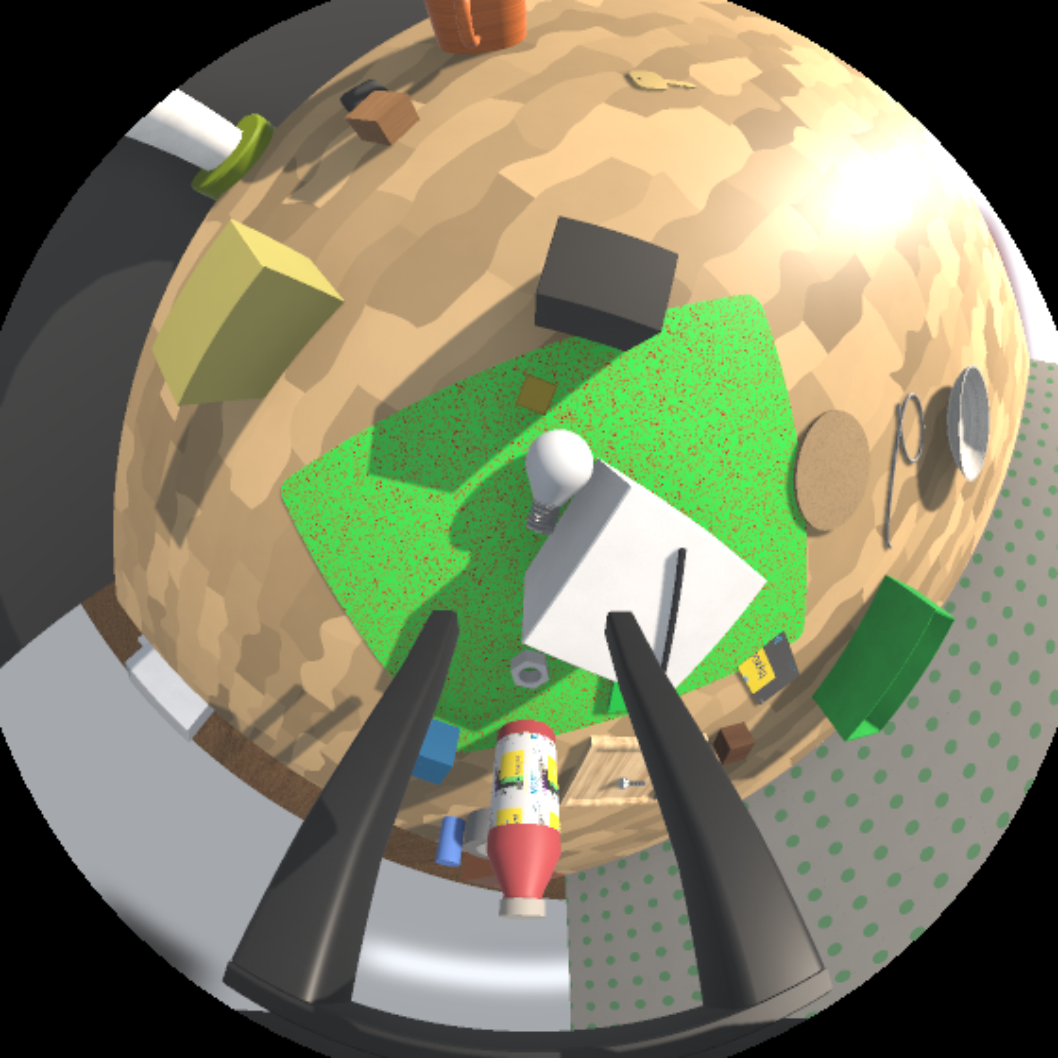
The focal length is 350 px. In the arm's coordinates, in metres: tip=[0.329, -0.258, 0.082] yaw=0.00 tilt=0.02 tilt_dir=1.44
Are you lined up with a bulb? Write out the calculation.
Bulb: at (556, 475)
Where the gripper would land: (532, 525)
Offset right in the picture: about 0.011 m
Offset up in the picture: about 0.039 m
Picture right, in the arm's axes = (cos(yaw), sin(yaw)) = (cos(0.00), sin(0.00)) = (1.000, 0.000)
Picture up, in the arm's axes = (-sin(yaw), cos(yaw)) = (0.000, 1.000)
Move = offset right * picture right + offset up * picture up = 0.011 * (1.000, 0.000) + 0.039 * (0.000, 1.000) = (0.011, 0.039) m
Target = tip + move = (0.329, -0.258) + (0.011, 0.039) = (0.340, -0.219) m
Distance to move = sqrt(0.011^2 + 0.039^2) = 0.041 m
Lined up (within 0.02 m)? 0.041 >= 0.02, so no
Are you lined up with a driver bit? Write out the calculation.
Driver bit: at (673, 607)
Where the gripper would land: (532, 525)
Offset right in the picture: about 0.064 m
Offset up in the picture: about -0.012 m
Picture right, in the arm's axes = (cos(yaw), sin(yaw)) = (cos(0.00), sin(0.00)) = (1.000, 0.000)
Picture up, in the arm's axes = (-sin(yaw), cos(yaw)) = (0.000, 1.000)
Move = offset right * picture right + offset up * picture up = 0.064 * (1.000, 0.000) + (-0.012) * (0.000, 1.000) = (0.064, -0.012) m
Target = tip + move = (0.329, -0.258) + (0.064, -0.012) = (0.393, -0.270) m
Distance to move = sqrt(0.064^2 + (-0.012)^2) = 0.065 m
Lined up (within 0.02 m)? 0.065 >= 0.02, so no
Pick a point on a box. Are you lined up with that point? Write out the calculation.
Box: at (633, 577)
Where the gripper would land: (532, 525)
Offset right in the picture: about 0.043 m
Offset up in the picture: about 0.002 m
Picture right, in the arm's axes = (cos(yaw), sin(yaw)) = (cos(0.00), sin(0.00)) = (1.000, 0.000)
Picture up, in the arm's axes = (-sin(yaw), cos(yaw)) = (0.000, 1.000)
Move = offset right * picture right + offset up * picture up = 0.043 * (1.000, 0.000) + 0.002 * (0.000, 1.000) = (0.043, 0.002) m
Target = tip + move = (0.329, -0.258) + (0.043, 0.002) = (0.372, -0.256) m
Distance to move = sqrt(0.043^2 + 0.002^2) = 0.043 m
Lined up (within 0.02 m)? 0.043 >= 0.02, so no
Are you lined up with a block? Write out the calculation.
Block: at (535, 393)
Where the gripper would land: (532, 525)
Offset right in the picture: about 0.001 m
Offset up in the picture: about 0.079 m
Picture right, in the arm's axes = (cos(yaw), sin(yaw)) = (cos(0.00), sin(0.00)) = (1.000, 0.000)
Picture up, in the arm's axes = (-sin(yaw), cos(yaw)) = (0.000, 1.000)
Move = offset right * picture right + offset up * picture up = 0.001 * (1.000, 0.000) + 0.079 * (0.000, 1.000) = (0.001, 0.079) m
Target = tip + move = (0.329, -0.258) + (0.001, 0.079) = (0.330, -0.179) m
Distance to move = sqrt(0.001^2 + 0.079^2) = 0.079 m
Lined up (within 0.02 m)? 0.079 >= 0.02, so no
